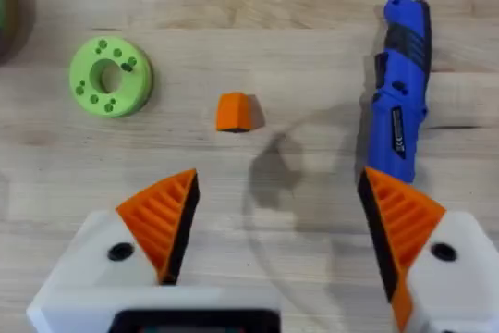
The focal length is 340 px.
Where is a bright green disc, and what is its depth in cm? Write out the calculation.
Pixel: (110, 76)
Endpoints: (69, 76), (153, 76)
Size in the image = 153 - 69 = 84 px
Actual size ≈ 9.1 cm
Distance = focal length × actual size / size in the image = 340 × 9.1 / 84 = 36.8 cm
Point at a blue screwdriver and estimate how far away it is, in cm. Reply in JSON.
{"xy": [404, 83], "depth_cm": 32.6}
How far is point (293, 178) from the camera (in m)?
0.378
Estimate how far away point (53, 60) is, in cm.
39.4
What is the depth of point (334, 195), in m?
0.376
